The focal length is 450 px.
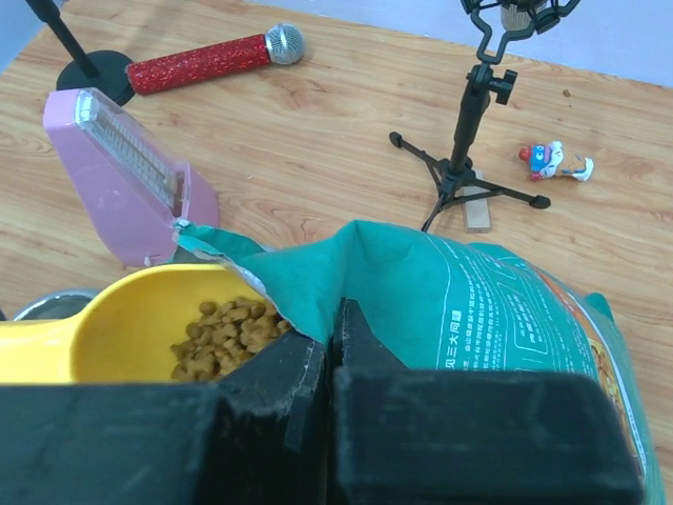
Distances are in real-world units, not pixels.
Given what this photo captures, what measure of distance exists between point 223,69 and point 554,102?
0.434 metres

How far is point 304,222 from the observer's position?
517 millimetres

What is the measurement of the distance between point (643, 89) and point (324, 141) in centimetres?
41.7

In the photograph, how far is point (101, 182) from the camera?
0.396m

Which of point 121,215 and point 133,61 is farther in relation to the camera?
point 133,61

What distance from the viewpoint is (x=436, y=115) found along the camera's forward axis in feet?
1.866

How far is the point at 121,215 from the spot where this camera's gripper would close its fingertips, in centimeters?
35.3

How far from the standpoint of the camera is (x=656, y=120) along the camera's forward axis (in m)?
0.540

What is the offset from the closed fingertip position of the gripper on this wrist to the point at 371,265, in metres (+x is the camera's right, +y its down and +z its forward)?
(0.013, -0.012, 0.012)

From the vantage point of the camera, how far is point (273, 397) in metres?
0.071

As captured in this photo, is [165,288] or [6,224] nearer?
[165,288]

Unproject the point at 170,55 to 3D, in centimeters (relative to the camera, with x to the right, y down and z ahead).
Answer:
(-21.7, -26.0, 59.8)

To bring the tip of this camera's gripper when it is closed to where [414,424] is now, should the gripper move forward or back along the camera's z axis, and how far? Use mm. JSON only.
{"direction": "back", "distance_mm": 117}

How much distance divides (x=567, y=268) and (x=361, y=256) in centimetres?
38.9

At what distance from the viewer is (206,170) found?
0.558 m

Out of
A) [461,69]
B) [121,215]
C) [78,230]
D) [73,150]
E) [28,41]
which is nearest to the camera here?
[73,150]

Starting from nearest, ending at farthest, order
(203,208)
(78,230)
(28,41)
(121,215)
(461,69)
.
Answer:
(121,215), (203,208), (78,230), (461,69), (28,41)

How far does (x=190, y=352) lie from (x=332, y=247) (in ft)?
0.215

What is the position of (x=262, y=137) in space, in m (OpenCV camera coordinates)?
(-0.093, -0.146, 0.574)

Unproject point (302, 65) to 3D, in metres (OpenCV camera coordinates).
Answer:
(-0.046, -0.258, 0.622)

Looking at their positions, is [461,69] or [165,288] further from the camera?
[461,69]

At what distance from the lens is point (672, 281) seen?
17.82 inches

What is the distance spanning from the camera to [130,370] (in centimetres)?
15.9

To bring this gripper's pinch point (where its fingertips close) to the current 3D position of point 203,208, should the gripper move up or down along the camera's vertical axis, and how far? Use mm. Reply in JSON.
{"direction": "up", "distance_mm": 64}

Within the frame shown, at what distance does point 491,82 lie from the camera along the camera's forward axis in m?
0.336

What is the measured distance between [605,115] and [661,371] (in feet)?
1.040

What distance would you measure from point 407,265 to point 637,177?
484mm
